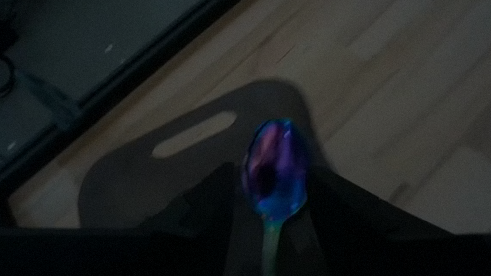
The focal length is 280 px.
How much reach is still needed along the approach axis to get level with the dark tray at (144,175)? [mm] approx. 117 millimeters
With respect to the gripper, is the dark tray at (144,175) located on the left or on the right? left
